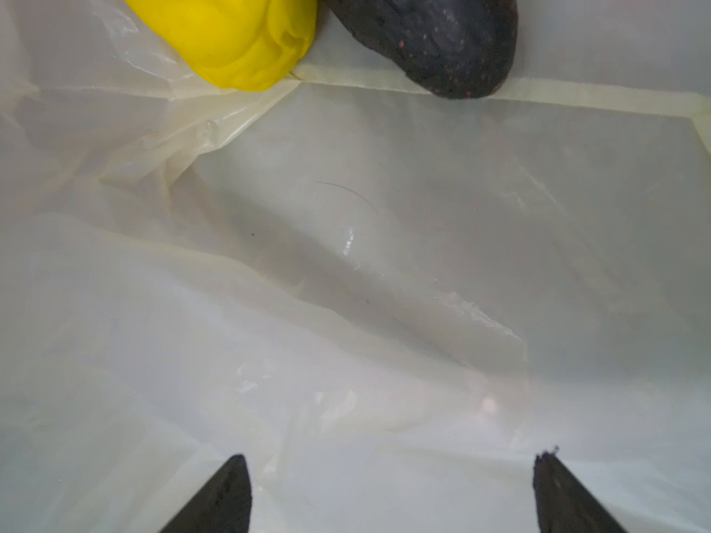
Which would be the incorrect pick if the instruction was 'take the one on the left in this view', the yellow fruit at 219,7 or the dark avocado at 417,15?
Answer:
the dark avocado
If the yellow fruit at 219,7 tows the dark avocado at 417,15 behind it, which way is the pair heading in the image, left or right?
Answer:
left
